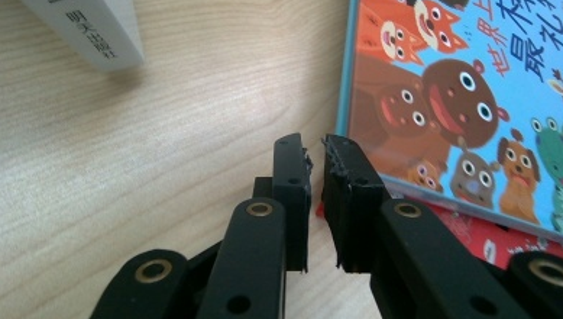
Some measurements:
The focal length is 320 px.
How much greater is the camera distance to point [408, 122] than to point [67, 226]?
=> By about 5.3 cm.
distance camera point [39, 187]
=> It's about 9.8 cm away.
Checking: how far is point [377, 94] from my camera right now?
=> Close to 14.7 cm.
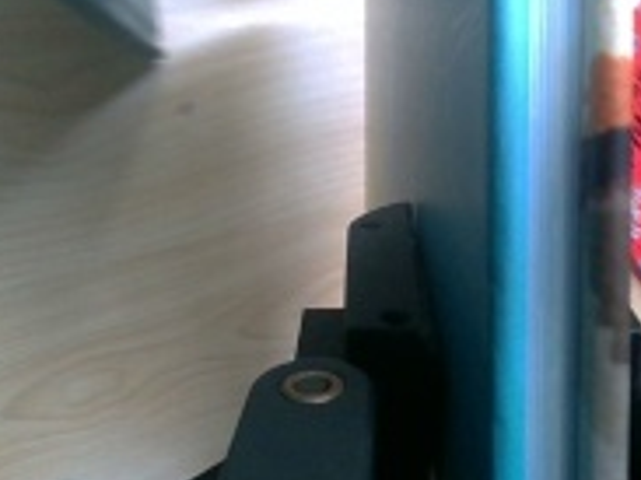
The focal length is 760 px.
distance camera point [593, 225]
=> It's about 5.9 cm away.
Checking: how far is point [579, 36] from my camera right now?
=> Close to 6.0 cm.
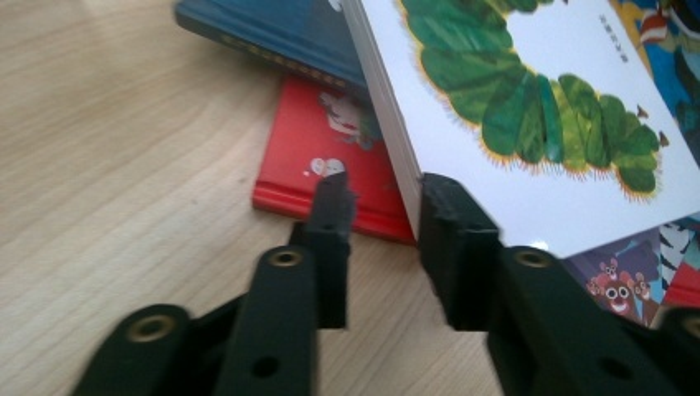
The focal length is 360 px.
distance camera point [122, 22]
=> It's about 14.7 cm away.
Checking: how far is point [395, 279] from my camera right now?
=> Close to 14.8 cm.
